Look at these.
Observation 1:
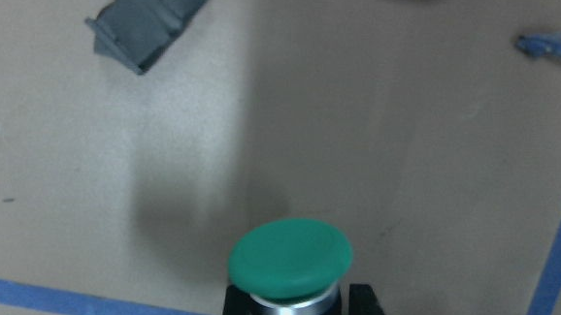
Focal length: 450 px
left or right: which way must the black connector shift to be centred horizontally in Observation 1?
Right.
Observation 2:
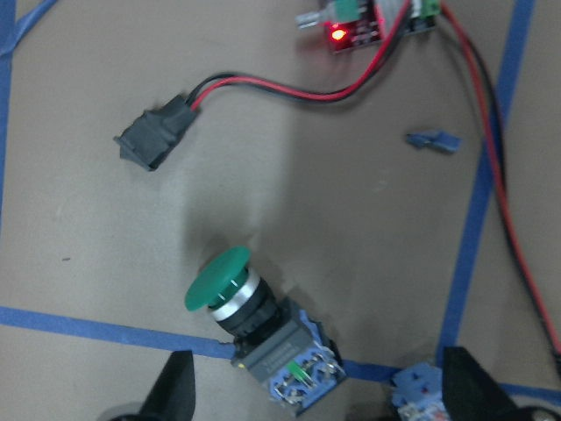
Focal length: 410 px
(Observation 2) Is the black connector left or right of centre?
Left.
